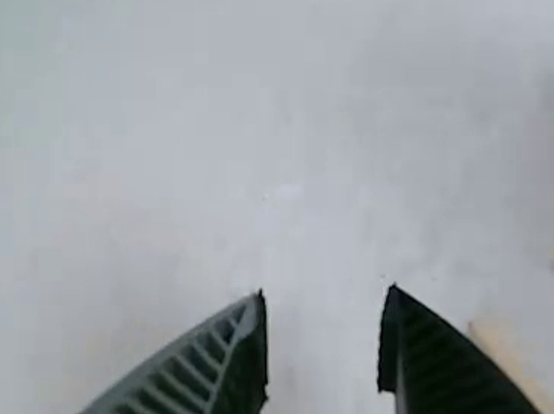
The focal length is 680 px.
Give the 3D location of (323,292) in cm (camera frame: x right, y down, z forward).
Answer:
(1.5, 2.8, 22.1)

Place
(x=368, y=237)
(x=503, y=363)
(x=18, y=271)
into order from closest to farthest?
1. (x=503, y=363)
2. (x=368, y=237)
3. (x=18, y=271)

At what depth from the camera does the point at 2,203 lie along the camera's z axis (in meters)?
0.29

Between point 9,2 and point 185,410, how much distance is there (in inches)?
12.94

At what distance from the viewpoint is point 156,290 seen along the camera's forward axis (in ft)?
0.79

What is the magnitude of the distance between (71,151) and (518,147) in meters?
0.18

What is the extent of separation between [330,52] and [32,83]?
0.15m

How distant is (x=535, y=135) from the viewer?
0.739ft

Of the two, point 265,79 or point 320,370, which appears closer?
point 320,370

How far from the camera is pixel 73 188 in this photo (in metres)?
0.28

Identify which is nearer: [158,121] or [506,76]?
[506,76]

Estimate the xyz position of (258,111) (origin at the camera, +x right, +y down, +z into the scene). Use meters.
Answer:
(-0.007, -0.038, 0.270)

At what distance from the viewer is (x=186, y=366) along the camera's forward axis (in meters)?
0.11

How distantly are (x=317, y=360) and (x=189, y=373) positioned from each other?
0.359 ft

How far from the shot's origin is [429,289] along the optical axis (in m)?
0.21

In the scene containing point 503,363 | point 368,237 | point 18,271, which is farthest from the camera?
point 18,271

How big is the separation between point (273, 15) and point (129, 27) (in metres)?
0.07

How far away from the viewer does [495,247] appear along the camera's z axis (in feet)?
0.69

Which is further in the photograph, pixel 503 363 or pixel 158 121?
pixel 158 121

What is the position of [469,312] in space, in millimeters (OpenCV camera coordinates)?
(57, 31, 202)

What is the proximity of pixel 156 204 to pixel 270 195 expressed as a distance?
46 mm

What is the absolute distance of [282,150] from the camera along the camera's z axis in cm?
25.6

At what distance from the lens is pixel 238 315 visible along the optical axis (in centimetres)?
12.7
